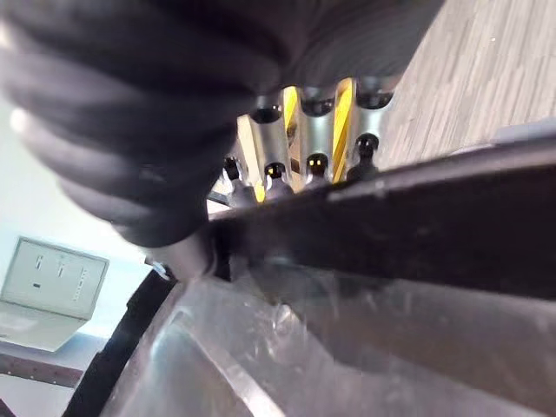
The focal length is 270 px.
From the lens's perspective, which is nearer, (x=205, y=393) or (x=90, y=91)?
(x=90, y=91)

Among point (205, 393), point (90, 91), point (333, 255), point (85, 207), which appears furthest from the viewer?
point (205, 393)

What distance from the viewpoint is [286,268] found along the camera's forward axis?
0.115m

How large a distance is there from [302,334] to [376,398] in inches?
1.12

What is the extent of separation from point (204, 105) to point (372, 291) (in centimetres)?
7.3

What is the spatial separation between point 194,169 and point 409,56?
0.078 metres

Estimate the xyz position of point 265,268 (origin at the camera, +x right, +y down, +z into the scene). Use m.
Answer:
(0.001, 0.021, 0.122)

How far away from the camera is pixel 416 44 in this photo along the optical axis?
3.26 inches

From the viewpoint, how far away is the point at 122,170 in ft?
0.200

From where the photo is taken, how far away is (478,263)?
2.59 inches

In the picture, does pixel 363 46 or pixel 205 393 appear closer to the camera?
pixel 363 46

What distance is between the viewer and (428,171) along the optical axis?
0.202 ft

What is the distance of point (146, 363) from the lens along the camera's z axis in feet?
0.533

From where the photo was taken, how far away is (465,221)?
6.1cm

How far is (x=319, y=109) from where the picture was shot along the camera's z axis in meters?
0.116

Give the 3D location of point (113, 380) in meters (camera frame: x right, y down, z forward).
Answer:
(-0.105, 0.110, 0.194)

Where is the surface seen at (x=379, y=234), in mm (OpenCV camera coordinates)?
(33, 3, 78)

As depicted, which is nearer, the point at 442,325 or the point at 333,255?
the point at 442,325

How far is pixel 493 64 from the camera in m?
0.840

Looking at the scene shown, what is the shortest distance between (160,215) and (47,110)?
33 mm

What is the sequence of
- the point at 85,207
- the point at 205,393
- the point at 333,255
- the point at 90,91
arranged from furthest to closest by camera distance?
the point at 205,393 > the point at 333,255 > the point at 85,207 > the point at 90,91

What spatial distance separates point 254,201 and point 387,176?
8.0 cm

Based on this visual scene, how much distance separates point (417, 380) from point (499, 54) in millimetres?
1171
